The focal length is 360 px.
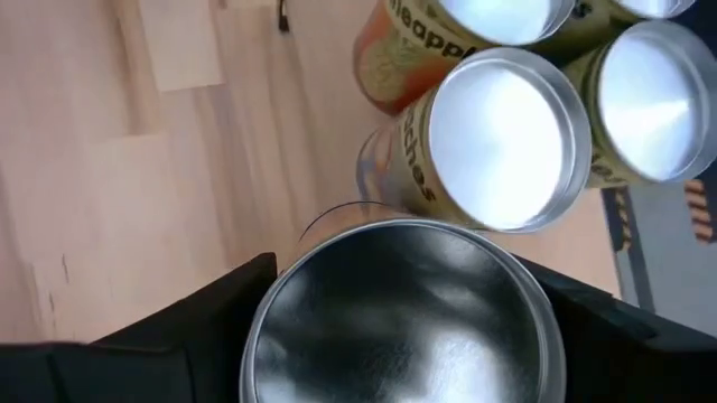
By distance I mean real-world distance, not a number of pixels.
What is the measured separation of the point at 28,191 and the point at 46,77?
7.1cm

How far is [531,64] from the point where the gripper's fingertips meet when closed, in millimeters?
91

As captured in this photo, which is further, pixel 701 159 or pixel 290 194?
pixel 290 194

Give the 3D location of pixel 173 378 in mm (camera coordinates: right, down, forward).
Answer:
(-29, 27, 55)

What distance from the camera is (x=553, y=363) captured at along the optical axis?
0.258 feet

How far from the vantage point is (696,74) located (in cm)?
15.2

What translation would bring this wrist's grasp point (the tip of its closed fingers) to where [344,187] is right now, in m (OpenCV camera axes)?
(-0.019, -0.028, 0.108)

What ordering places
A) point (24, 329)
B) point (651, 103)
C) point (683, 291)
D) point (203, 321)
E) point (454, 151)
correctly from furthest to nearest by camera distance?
point (683, 291), point (24, 329), point (651, 103), point (454, 151), point (203, 321)

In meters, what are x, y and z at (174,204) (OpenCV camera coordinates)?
(-0.119, 0.001, 0.233)

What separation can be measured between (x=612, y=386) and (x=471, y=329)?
26 millimetres

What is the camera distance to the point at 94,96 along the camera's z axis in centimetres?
22.5

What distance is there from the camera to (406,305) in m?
0.075

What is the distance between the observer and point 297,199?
0.252 metres

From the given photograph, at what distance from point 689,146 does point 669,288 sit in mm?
1717

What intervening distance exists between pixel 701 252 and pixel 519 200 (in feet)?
6.302

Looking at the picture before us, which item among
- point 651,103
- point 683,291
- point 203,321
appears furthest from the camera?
point 683,291

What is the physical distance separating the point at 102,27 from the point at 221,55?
0.238 ft

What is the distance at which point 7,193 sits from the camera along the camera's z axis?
0.691 feet

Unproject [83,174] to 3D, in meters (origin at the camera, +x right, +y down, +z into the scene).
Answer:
(-0.170, -0.018, 0.221)

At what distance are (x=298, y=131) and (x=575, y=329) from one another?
0.216 meters

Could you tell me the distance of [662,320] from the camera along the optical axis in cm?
6.5

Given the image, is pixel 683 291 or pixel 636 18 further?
pixel 683 291

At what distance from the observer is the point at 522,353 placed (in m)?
0.078

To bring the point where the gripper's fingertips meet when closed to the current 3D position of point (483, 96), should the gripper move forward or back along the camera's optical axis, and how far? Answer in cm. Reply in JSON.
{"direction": "forward", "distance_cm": 1.9}

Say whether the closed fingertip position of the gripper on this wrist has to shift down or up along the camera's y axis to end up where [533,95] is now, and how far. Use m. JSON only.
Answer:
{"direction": "up", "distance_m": 0.058}

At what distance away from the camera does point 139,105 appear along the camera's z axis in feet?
0.758

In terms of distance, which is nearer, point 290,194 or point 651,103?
point 651,103
